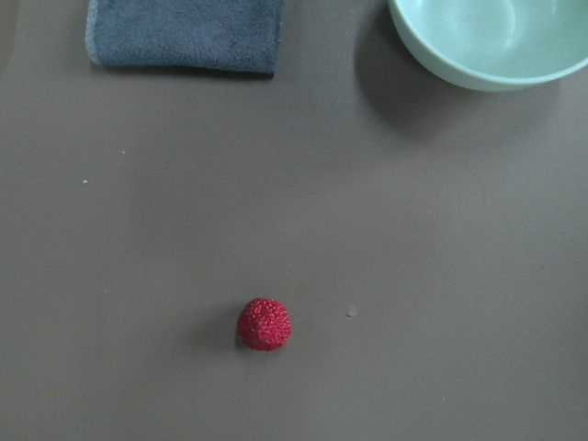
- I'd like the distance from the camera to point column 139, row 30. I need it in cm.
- It's roughly 27.1 cm from the lens.
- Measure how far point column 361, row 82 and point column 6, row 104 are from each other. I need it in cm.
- It comes to 23.8 cm.
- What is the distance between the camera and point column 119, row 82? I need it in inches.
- About 11.2 in.
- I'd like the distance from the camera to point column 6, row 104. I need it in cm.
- Estimated at 28.5 cm.
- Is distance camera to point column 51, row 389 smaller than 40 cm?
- yes
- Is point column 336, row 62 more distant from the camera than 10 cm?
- yes
